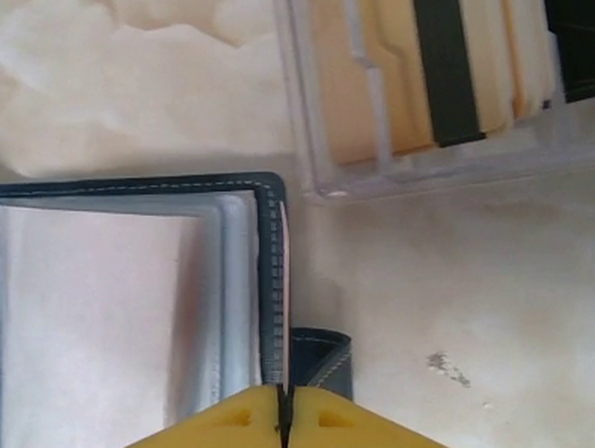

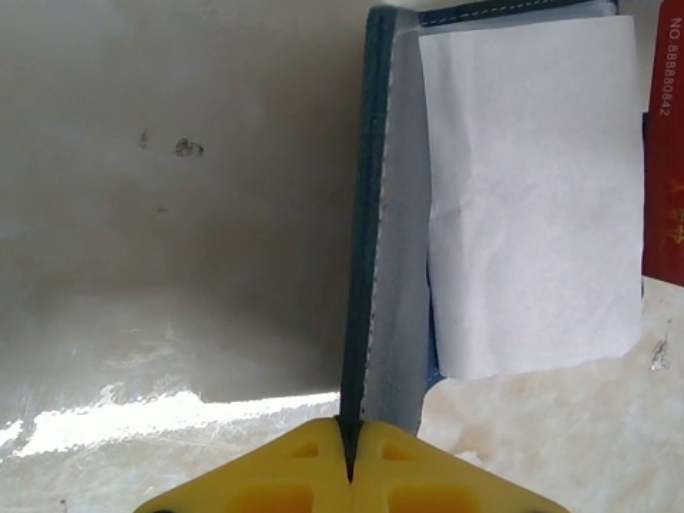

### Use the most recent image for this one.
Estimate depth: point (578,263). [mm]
153 mm

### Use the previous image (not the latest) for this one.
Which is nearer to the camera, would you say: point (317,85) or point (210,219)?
point (210,219)

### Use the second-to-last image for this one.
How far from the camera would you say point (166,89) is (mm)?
164 mm

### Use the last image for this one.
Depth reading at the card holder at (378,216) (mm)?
93 mm

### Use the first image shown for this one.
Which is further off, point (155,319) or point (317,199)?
point (317,199)

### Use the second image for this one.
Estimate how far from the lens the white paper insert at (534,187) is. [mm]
146 mm

